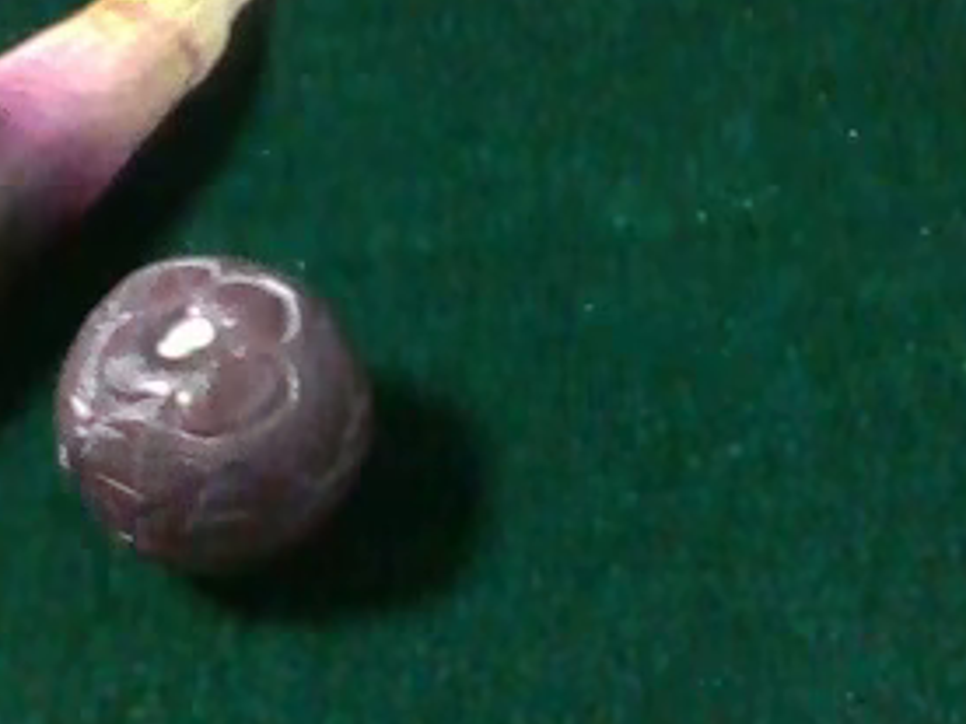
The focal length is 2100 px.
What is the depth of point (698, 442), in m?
0.43
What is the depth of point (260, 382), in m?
0.39
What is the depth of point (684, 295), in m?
0.45
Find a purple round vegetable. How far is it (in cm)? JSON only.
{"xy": [215, 417], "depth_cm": 38.4}
